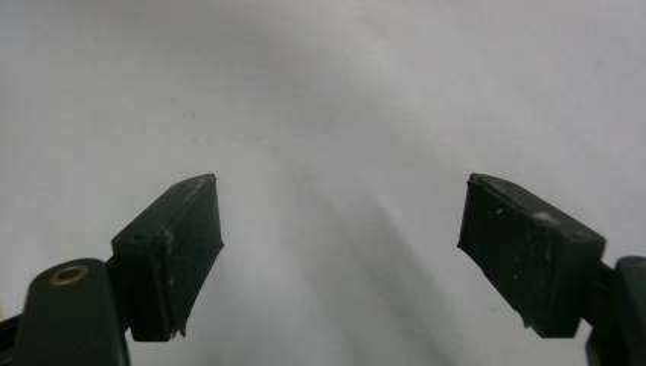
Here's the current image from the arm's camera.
[request] The point at (607, 208) closer than 4.4 inches to the lens? Format: JSON
[reply] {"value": false}
[request] What's the depth to the point at (209, 322) in inches? Format: JSON
[reply] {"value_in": 5.0}
[request] Quick one: the point at (509, 26) nearer the lens than the point at (566, 151)? Format: JSON
[reply] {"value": false}
[request] Estimate the real-world distance between the point at (566, 151) and the point at (607, 208). (in inches) Format: JSON
[reply] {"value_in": 1.2}
[request] Which is nearer in depth, the point at (261, 118) or the point at (468, 220)? Format: JSON
[reply] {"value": "point at (468, 220)"}
[request] Would you say the point at (601, 113) sits under 4 inches away from the camera? Format: JSON
[reply] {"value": false}
[request] What's the distance between the point at (509, 26) and the point at (601, 113) in inches? Format: JSON
[reply] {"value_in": 2.6}
